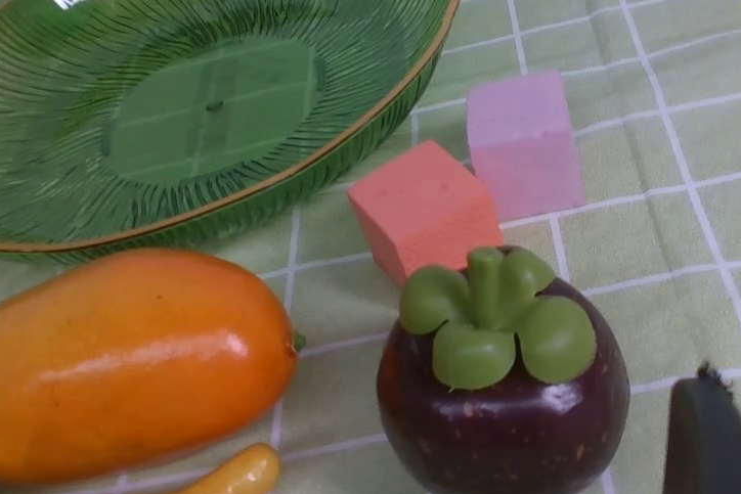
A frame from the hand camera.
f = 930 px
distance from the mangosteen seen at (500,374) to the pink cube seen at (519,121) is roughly 4.8 in
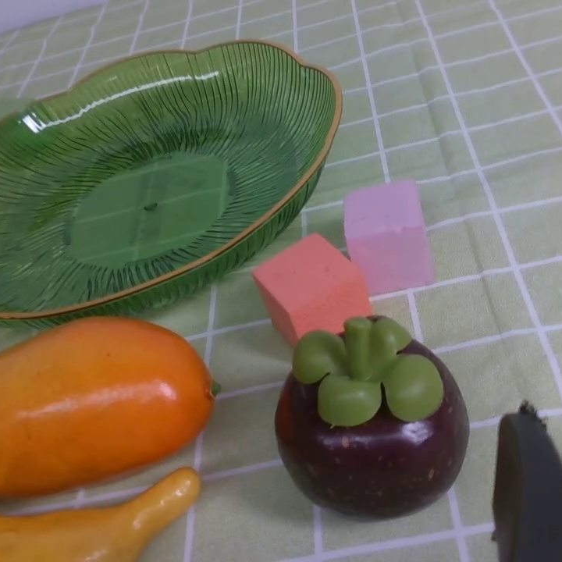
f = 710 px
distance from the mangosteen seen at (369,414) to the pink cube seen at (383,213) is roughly 5.0 in
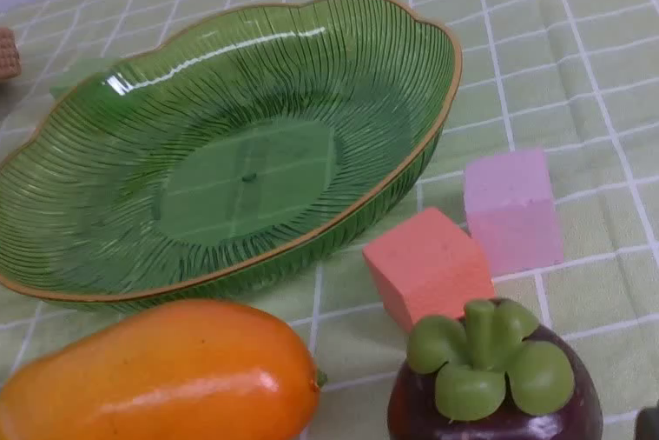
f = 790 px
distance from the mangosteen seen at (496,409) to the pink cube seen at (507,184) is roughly 4.9 in
